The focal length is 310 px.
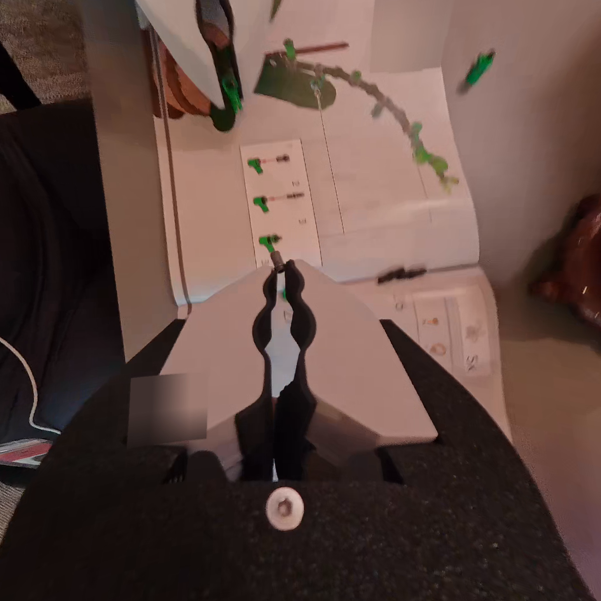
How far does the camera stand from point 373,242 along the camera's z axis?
185 millimetres

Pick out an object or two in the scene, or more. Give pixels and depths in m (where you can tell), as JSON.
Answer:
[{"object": "open booklet", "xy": [378, 201], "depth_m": 0.187}, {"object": "small black pin", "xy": [400, 274], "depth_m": 0.186}, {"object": "small dark grey pin", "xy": [276, 258]}]

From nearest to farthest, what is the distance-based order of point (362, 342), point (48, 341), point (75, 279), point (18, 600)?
1. point (18, 600)
2. point (362, 342)
3. point (48, 341)
4. point (75, 279)

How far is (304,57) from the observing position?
189 mm

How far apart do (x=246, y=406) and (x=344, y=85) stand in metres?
0.201

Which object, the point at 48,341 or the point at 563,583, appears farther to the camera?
the point at 48,341

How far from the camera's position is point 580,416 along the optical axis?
191mm

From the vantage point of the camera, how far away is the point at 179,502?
0.050m

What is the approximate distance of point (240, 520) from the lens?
0.159 feet

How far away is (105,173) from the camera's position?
0.578 feet

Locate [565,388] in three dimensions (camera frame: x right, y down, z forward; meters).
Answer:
(0.153, 0.051, 0.191)

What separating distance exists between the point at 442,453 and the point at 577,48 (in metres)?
0.278

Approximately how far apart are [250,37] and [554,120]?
189mm

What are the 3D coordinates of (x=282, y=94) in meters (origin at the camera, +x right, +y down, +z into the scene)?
(-0.012, -0.126, 0.187)

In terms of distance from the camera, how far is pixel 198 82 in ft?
0.497

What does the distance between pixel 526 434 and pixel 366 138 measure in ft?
0.644

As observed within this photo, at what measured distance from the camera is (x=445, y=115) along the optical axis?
0.194 metres

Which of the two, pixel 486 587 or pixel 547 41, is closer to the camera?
pixel 486 587
